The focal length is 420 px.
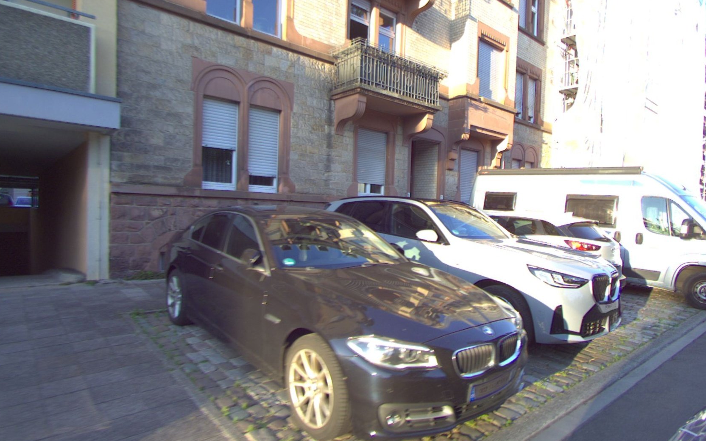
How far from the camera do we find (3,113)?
5.85 m

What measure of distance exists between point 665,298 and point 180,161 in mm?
9617

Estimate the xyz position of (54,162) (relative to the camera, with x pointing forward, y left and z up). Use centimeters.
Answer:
(1163, 822, 155)

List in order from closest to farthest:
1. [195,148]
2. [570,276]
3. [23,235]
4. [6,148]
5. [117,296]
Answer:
1. [570,276]
2. [117,296]
3. [195,148]
4. [6,148]
5. [23,235]

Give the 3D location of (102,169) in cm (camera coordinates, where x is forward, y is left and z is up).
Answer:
(724, 429, 84)

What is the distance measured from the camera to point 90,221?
7.19m

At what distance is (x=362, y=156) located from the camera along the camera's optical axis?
37.2ft

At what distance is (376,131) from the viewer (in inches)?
457

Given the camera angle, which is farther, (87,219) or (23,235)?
(23,235)

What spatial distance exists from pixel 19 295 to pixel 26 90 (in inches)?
110

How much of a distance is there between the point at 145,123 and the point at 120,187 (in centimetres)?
123

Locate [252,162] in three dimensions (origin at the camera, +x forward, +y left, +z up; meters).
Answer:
(9.29, 2.21, 1.23)

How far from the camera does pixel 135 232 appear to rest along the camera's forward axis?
24.7 ft

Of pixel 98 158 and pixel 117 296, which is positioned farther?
pixel 98 158

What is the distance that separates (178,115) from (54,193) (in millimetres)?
5975

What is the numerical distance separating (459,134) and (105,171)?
9627 millimetres

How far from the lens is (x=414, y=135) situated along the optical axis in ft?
40.7

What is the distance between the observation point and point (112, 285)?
6863 millimetres

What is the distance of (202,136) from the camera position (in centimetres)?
854

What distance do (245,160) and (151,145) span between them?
188 centimetres

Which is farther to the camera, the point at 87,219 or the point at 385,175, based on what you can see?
the point at 385,175

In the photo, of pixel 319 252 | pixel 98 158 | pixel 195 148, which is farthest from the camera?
pixel 195 148

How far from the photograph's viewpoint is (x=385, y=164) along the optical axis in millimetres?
11847
